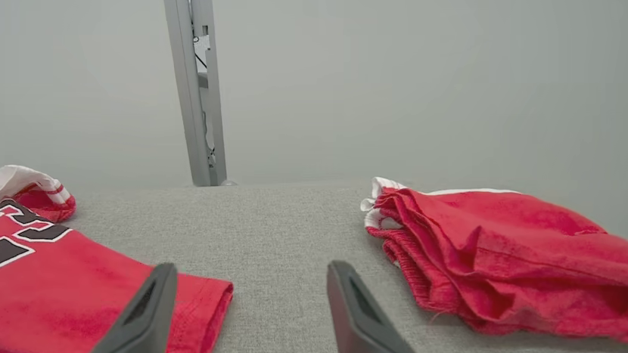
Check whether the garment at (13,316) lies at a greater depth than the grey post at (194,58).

No

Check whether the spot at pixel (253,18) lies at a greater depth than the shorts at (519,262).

Yes

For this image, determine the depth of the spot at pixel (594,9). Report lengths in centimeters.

~68.1 centimeters

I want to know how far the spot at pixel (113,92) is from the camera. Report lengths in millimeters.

~606 millimeters

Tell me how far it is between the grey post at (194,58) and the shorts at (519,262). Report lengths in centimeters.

~56.4 centimeters

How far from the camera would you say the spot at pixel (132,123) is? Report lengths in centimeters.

~63.0 centimeters

